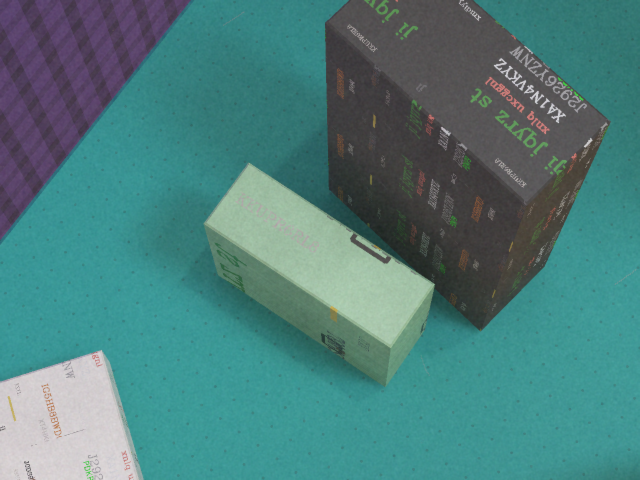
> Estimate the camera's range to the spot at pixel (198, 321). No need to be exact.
Looks like 663 mm.
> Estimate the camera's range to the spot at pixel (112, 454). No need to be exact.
Looks like 623 mm.
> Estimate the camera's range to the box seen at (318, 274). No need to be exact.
Looks like 590 mm.
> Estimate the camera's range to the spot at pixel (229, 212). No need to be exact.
Looks like 597 mm.
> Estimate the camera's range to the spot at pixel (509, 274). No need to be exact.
Looks like 592 mm.
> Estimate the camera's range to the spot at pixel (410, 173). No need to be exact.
Looks like 566 mm.
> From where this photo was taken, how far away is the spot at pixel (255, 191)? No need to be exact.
599 mm.
